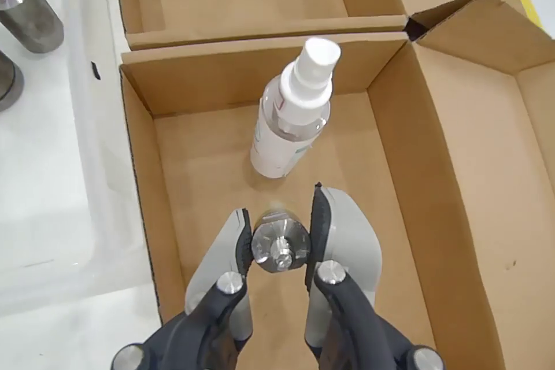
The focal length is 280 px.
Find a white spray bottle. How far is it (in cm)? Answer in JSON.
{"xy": [292, 115], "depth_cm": 14.1}
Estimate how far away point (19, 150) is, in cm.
20.8
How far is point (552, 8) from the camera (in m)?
1.338
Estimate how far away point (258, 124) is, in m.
0.173
